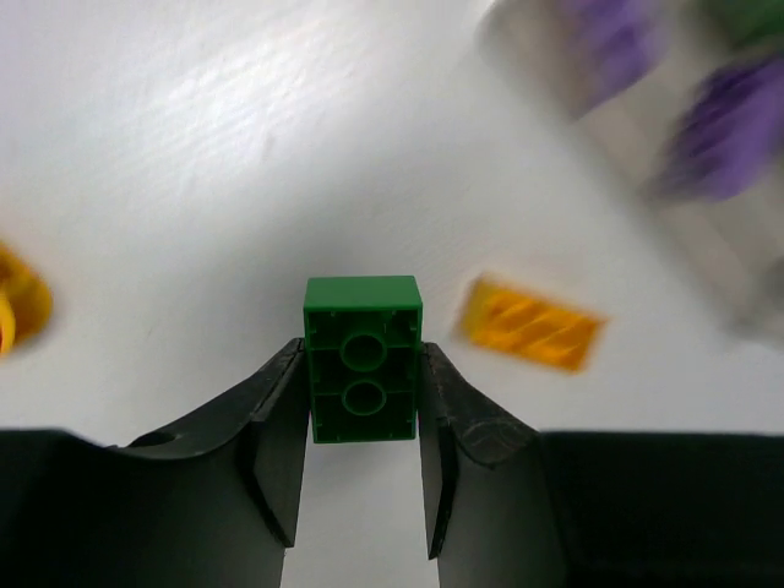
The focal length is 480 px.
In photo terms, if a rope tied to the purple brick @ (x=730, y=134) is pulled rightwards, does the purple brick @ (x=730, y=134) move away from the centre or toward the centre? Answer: Away from the centre
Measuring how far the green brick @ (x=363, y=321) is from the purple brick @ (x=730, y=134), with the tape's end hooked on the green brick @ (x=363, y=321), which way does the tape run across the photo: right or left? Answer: Right
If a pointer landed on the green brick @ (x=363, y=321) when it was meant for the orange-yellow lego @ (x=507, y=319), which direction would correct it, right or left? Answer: Right
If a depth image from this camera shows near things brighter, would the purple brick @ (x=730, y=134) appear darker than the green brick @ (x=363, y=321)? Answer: Yes
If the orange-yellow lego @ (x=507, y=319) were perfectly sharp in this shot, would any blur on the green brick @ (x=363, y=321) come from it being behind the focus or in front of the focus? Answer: In front of the focus
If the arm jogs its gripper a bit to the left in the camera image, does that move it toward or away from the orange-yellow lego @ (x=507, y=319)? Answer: Away from
